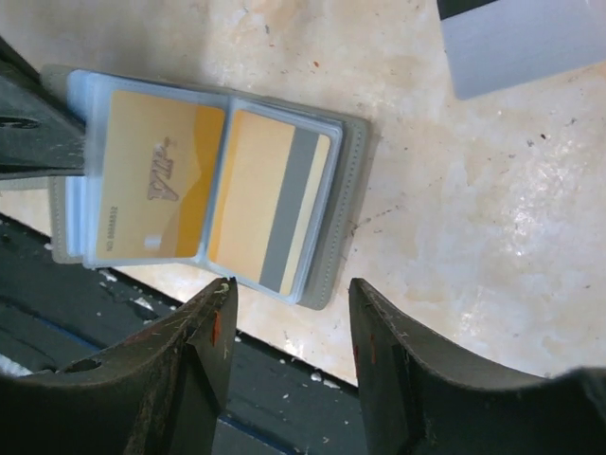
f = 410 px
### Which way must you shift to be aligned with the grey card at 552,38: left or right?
right

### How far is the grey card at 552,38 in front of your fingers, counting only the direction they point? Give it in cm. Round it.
9 cm

